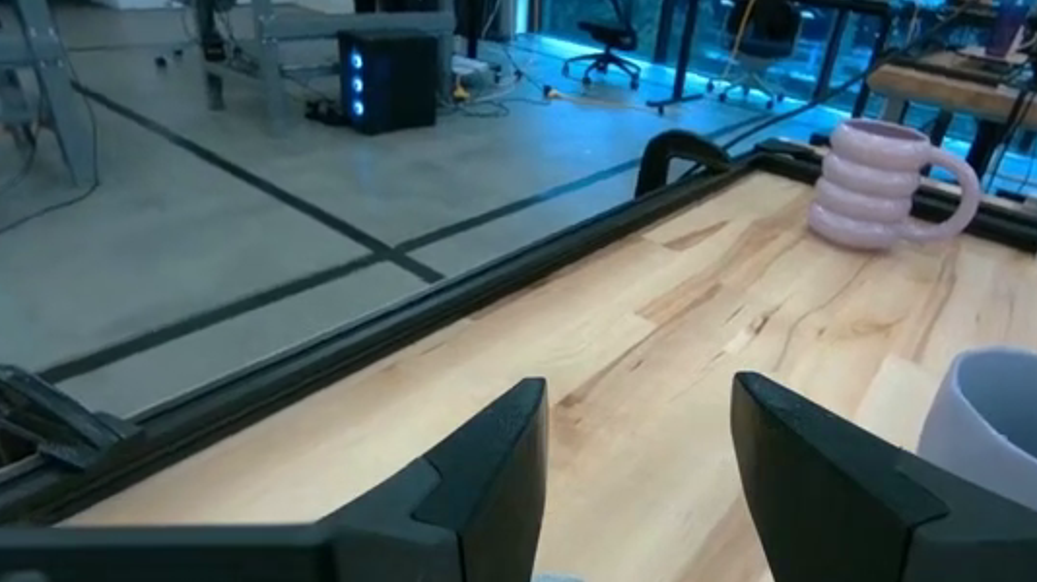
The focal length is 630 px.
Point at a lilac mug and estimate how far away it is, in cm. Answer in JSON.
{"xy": [880, 152], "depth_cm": 54.5}
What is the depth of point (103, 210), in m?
2.26
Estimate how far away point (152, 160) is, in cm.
270.3
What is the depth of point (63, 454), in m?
0.25
